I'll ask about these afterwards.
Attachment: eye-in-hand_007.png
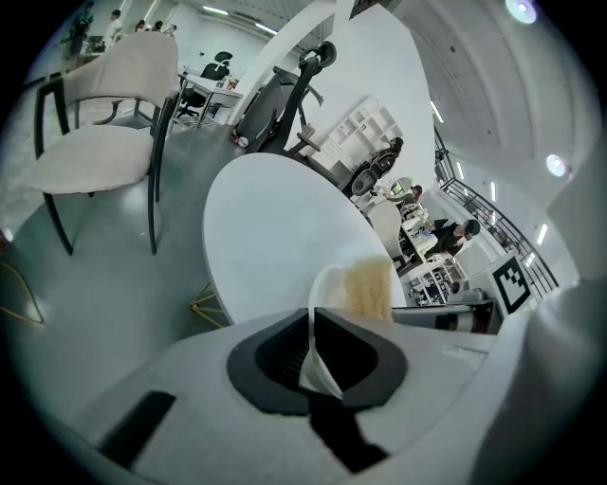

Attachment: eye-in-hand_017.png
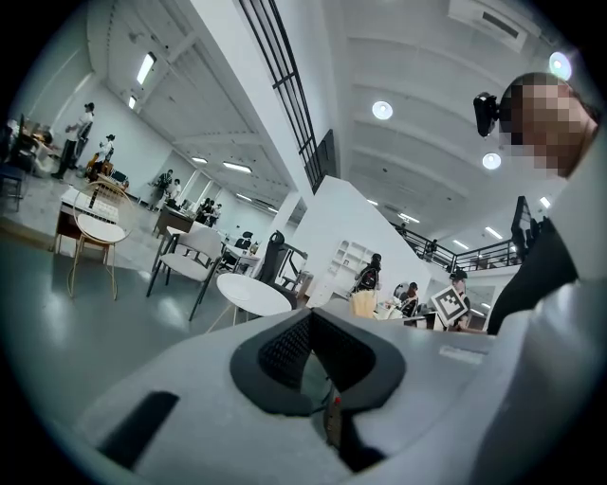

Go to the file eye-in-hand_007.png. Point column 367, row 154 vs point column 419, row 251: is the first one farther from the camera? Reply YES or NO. YES.
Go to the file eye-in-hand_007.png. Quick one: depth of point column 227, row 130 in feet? The scene depth at point column 227, row 130 is 4.9ft.
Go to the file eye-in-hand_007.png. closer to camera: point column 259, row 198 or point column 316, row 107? In the comparison between point column 259, row 198 and point column 316, row 107, the closer to the camera is point column 259, row 198.
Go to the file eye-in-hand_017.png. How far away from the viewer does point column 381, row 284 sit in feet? As far as I can tell, point column 381, row 284 is 11.1ft from the camera.
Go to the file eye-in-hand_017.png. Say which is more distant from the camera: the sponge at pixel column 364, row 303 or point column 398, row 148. From the camera's viewpoint, the farther of the sponge at pixel column 364, row 303 and point column 398, row 148 is point column 398, row 148.
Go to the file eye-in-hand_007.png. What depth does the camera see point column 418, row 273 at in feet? The photo places point column 418, row 273 at a depth of 11.8ft.
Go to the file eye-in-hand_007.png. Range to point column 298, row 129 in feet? The photo places point column 298, row 129 at a depth of 5.0ft.
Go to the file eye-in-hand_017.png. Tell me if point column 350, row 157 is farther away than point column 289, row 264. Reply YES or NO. YES.
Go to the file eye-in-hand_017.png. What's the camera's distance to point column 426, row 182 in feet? Point column 426, row 182 appears at a camera distance of 15.9ft.
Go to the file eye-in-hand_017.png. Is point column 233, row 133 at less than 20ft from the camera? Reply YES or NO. YES.
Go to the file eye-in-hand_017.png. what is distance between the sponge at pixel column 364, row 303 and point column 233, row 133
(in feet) The distance separating the sponge at pixel column 364, row 303 and point column 233, row 133 is roughly 12.3ft.
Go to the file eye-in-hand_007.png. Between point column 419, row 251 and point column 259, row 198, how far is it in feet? The distance from point column 259, row 198 to point column 419, row 251 is 4.7ft.
